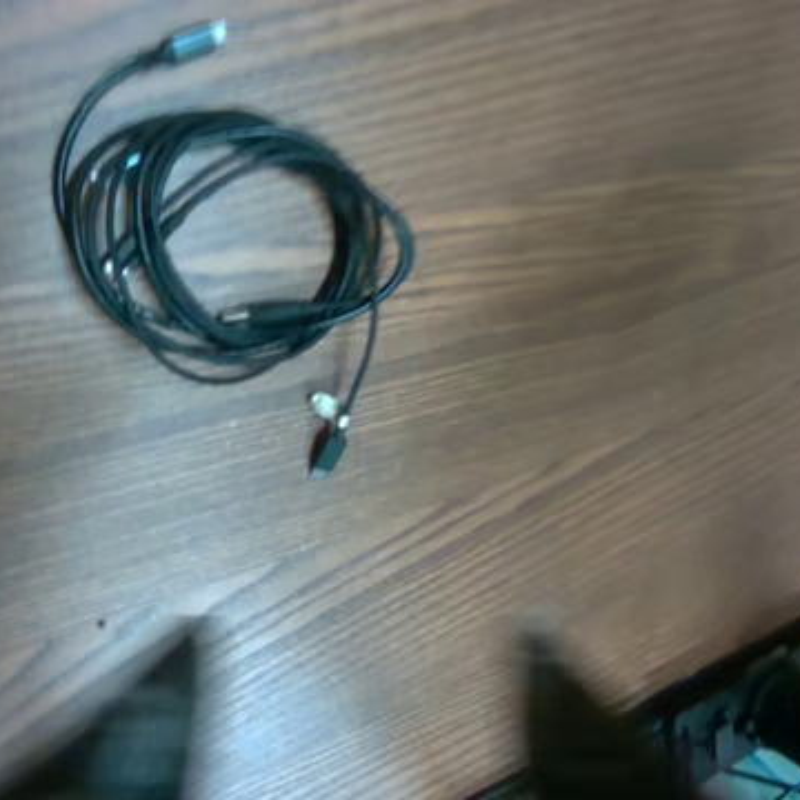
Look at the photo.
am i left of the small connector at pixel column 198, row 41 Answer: no
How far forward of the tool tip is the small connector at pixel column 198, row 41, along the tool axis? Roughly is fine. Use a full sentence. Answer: The remaining forward travel before the fingers are even with the small connector at pixel column 198, row 41 is 11in.
